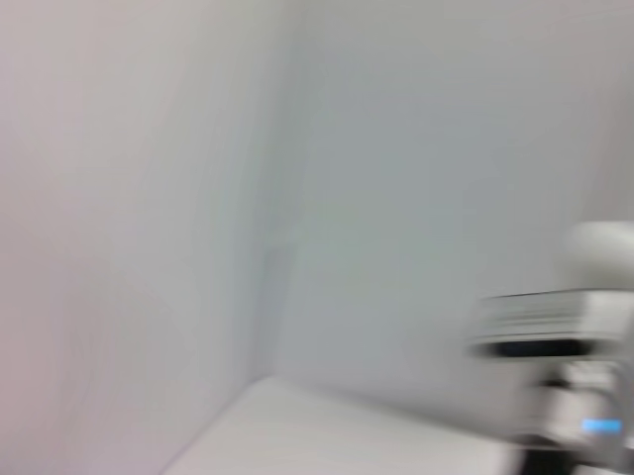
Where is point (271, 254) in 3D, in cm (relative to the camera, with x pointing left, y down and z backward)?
(5.5, 1.9, -86.7)

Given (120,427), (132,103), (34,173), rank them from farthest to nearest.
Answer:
(120,427) > (132,103) > (34,173)

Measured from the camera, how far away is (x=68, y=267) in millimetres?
487

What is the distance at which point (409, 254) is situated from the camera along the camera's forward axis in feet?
2.671

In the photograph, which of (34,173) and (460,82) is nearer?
(34,173)

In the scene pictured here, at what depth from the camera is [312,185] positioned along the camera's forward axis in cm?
83.1

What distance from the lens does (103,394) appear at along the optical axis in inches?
22.40

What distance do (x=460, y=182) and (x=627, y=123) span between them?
20.0 cm

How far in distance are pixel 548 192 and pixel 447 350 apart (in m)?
0.248

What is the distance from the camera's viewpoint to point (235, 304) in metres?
0.810

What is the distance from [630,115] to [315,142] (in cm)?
38.2

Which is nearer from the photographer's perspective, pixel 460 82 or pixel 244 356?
pixel 460 82

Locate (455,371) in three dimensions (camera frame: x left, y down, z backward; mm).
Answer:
(-199, 179, -832)

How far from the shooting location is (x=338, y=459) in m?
0.742

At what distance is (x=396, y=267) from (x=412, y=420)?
21.6cm

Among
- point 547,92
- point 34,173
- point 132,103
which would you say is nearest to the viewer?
point 34,173

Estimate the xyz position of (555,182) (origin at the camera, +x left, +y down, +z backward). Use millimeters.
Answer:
(-300, -73, -747)

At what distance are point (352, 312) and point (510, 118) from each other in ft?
1.086

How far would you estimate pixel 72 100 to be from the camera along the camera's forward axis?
449mm

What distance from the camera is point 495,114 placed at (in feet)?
2.452

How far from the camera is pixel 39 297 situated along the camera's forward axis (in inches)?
18.21

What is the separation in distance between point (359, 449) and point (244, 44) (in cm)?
51.0

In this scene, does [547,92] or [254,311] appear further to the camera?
[254,311]
